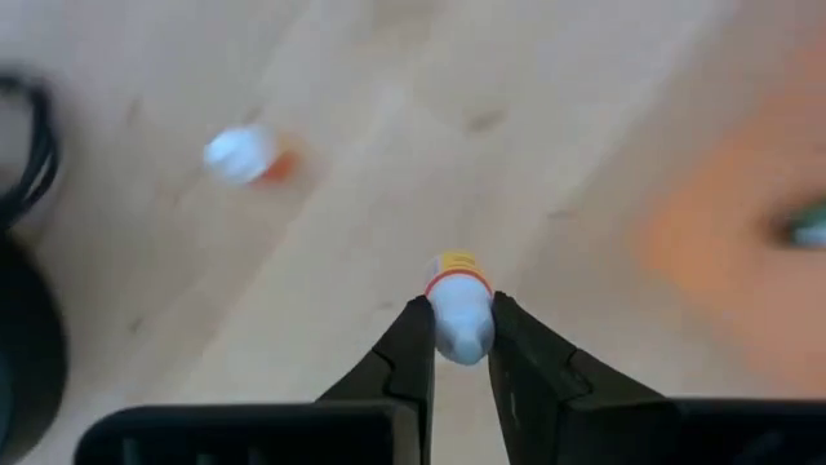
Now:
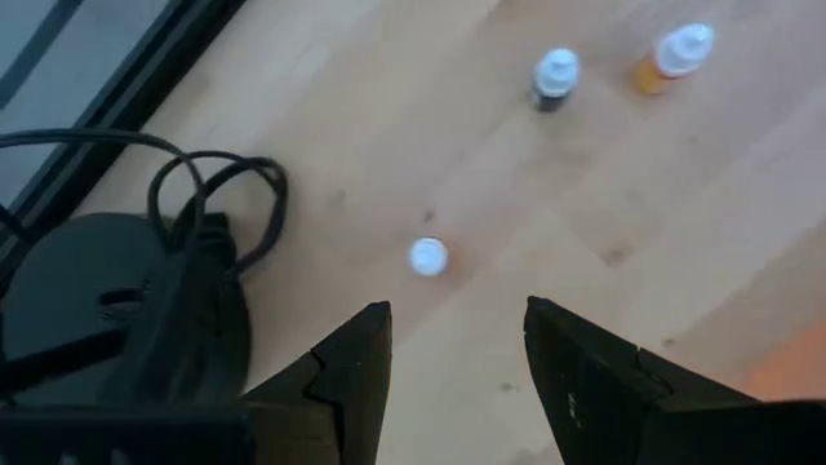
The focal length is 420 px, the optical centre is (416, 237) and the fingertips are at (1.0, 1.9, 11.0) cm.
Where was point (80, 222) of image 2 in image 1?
out of view
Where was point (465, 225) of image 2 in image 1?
[299, 120]
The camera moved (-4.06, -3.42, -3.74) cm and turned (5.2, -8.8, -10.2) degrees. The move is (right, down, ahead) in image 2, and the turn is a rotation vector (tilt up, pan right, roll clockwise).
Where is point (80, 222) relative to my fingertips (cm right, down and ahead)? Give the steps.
Same point in image 1: out of view, so can't triangulate
Estimated depth ≈ 23.8 cm
Right of the camera ≈ -19.3 cm
Down from the camera ≈ -0.8 cm
Offset = (right, down, depth) - fingertips = (-19.3, -0.8, 23.8) - (1.0, 1.9, 11.0) = (-20.3, -2.7, 12.8) cm
Between the fingers? no
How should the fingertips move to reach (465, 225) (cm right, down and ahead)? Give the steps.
Same point in image 1: (299, 120)
Lens distortion: small
Without the rotation = (299, 120) rotated by (-5.2, 8.8, 10.2) degrees = (386, 150)
Shift in x = 386 - 465 = -79 px
Pixels from centre = 386 - 416 = -30 px
Depth = (focal length · move right - pixels from centre · move ahead) / shift = (420 · (-4.06) - (-30) · (-3.74)) / (-79) = (-1705.2 - 112.2) / (-79) = -1817.4 / (-79) = 23.0 cm
Right of the camera = (x - centre x) · depth / focal length = (465 - 416) · 23.0 / 420 = 2.7 cm
Down from the camera = (y - centre y) · depth / focal length = (225 - 237) · 23.0 / 420 = -0.7 cm
Offset = (right, down, depth) - fingertips = (2.7, -0.7, 23.0) - (1.0, 1.9, 11.0) = (1.7, -2.6, 12.0) cm
Between the fingers? no
